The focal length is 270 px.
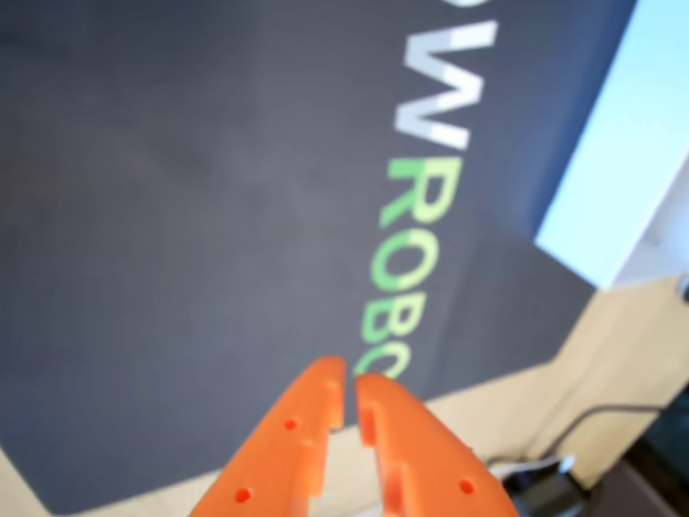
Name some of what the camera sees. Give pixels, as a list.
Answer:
- dark cable [612,409]
- bin [625,159]

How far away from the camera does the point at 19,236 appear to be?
0.111 metres

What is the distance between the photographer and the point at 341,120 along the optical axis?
138mm

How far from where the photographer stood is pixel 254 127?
0.411ft

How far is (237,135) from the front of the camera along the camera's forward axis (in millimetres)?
124

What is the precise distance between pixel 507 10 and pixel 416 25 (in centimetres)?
5.5

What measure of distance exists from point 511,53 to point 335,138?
113 millimetres

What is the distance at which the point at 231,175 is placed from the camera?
13.1 cm

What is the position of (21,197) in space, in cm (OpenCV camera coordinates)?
(-13.4, -2.5, 10.6)

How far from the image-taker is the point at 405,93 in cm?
14.3

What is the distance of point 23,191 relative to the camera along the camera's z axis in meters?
0.105

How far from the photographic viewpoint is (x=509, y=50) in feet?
0.501

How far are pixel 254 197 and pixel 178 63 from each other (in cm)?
6.0

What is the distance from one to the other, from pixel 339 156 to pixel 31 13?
4.95 inches

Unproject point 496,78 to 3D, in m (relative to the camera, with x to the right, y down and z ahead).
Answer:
(0.087, -0.103, 0.158)
